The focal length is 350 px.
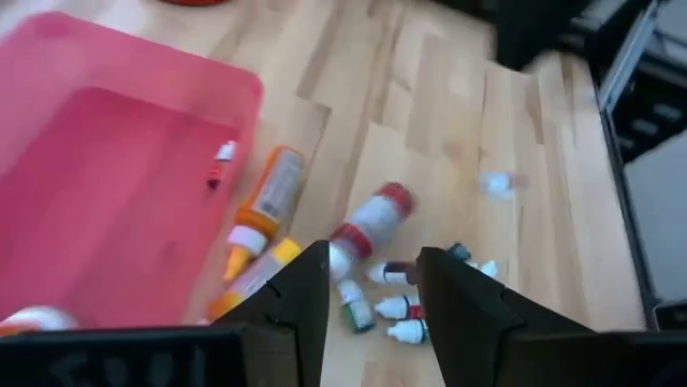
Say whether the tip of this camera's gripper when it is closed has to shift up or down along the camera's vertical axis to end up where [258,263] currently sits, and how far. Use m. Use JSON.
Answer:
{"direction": "down", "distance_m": 0.030}

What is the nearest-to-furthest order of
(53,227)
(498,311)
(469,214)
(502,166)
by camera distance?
1. (498,311)
2. (53,227)
3. (469,214)
4. (502,166)

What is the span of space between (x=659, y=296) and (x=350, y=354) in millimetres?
321

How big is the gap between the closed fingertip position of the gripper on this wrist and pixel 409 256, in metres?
0.215

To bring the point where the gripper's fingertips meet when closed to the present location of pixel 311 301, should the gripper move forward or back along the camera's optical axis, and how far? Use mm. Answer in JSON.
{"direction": "back", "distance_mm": 40}

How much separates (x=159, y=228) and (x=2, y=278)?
9.9 cm

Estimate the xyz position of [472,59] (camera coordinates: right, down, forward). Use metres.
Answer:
(0.177, -0.191, 0.483)

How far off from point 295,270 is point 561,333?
0.054 metres

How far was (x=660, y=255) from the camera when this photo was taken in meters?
0.373

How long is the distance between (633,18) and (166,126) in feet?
2.094

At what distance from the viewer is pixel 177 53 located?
0.924ft

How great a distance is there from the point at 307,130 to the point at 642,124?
63.2cm

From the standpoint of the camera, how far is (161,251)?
267 millimetres

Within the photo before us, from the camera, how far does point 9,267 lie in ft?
0.782

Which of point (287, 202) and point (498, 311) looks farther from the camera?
point (287, 202)

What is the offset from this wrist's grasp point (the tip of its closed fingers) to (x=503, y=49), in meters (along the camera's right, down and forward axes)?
(0.052, -0.077, 0.026)

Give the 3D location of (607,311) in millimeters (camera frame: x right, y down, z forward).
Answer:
(256, 112, 337)

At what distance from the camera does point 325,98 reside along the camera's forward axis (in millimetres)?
384

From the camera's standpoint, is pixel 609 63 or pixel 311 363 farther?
pixel 609 63

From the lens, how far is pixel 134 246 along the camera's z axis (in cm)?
26.4

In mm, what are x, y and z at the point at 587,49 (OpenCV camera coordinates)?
(387, -235, 551)

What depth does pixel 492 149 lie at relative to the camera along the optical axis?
0.407 m

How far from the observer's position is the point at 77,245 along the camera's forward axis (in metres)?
0.255

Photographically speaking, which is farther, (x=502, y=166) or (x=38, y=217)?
(x=502, y=166)

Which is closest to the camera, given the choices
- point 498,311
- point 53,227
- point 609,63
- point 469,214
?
point 498,311

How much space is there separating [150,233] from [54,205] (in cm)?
7.4

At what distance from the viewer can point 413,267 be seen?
0.984ft
